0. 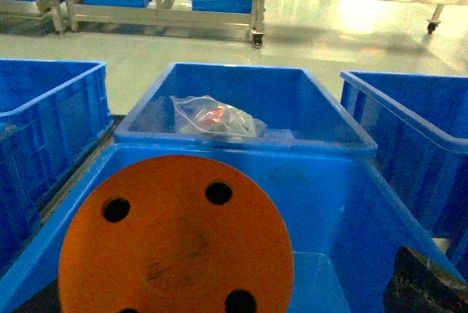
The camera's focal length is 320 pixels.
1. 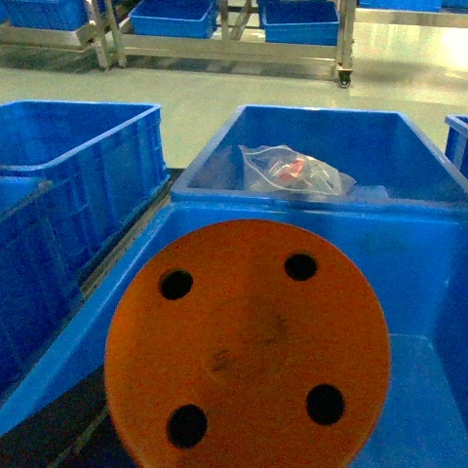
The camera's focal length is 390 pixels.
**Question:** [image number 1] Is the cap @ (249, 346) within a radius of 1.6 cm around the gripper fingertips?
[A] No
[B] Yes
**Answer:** A

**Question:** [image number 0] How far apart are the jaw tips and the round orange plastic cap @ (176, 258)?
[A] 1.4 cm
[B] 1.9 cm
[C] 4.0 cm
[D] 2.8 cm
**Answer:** C

